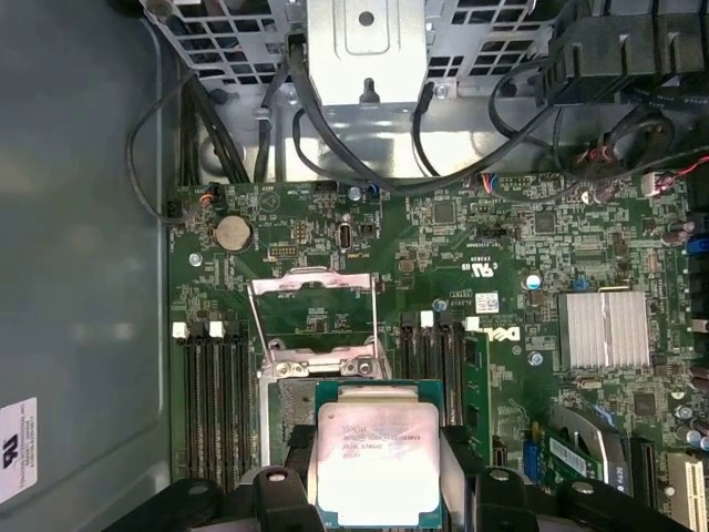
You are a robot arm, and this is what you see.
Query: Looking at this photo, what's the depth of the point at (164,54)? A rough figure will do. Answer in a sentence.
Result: It's roughly 260 mm from the lens.
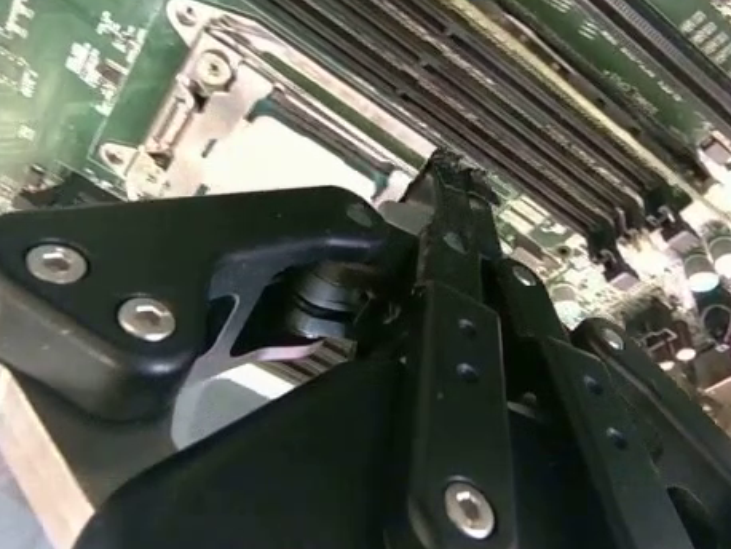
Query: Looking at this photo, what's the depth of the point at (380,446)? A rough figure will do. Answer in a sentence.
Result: It's roughly 75 mm from the lens.
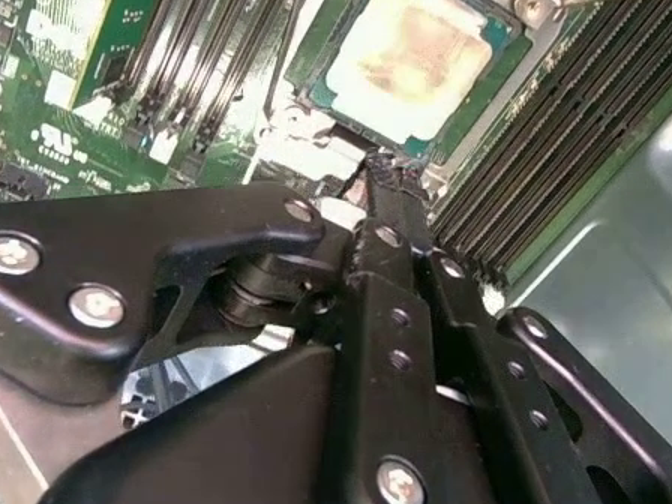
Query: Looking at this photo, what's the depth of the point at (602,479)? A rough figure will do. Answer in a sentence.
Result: It's roughly 100 mm from the lens.
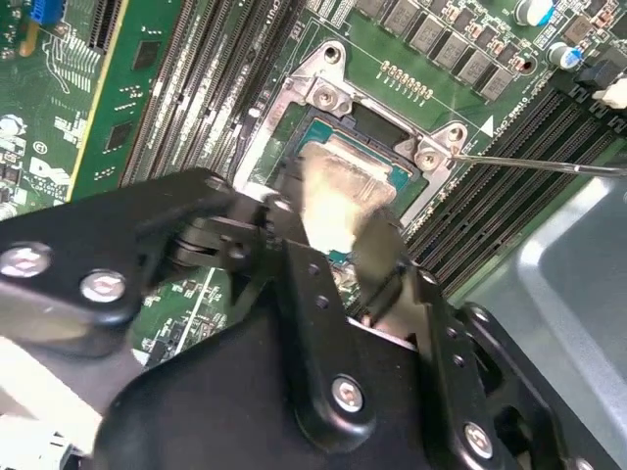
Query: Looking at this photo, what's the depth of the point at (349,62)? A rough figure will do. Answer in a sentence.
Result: It's roughly 135 mm from the lens.
